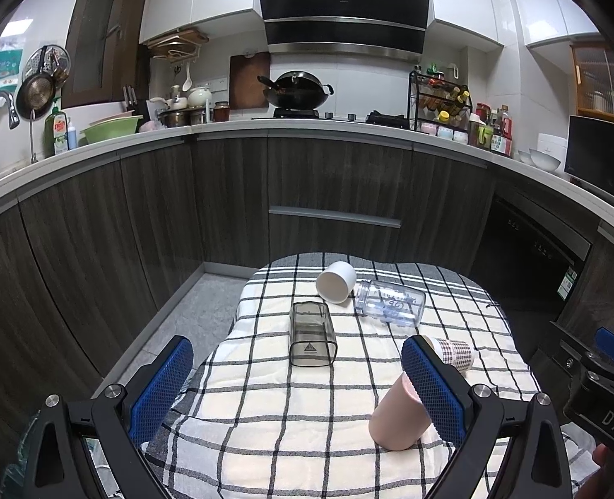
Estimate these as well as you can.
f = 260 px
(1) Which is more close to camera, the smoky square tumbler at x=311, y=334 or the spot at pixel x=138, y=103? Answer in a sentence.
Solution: Of the smoky square tumbler at x=311, y=334 and the spot at pixel x=138, y=103, nearest the camera position is the smoky square tumbler at x=311, y=334.
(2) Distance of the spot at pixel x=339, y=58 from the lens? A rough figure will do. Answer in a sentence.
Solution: Seen from the camera, the spot at pixel x=339, y=58 lies at a depth of 47 inches.
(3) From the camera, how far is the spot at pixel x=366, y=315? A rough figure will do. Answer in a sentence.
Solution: The estimated depth of the spot at pixel x=366, y=315 from the camera is 18 inches.
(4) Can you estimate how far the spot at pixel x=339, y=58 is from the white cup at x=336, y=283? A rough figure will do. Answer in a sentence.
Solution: A straight line from the white cup at x=336, y=283 to the spot at pixel x=339, y=58 would be 56 inches long.
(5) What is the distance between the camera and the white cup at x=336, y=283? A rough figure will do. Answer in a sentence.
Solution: Along the camera's viewing axis, the white cup at x=336, y=283 is 18 inches out.
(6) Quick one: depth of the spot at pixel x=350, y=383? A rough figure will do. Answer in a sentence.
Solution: By my estimate, the spot at pixel x=350, y=383 is 13 inches from the camera.
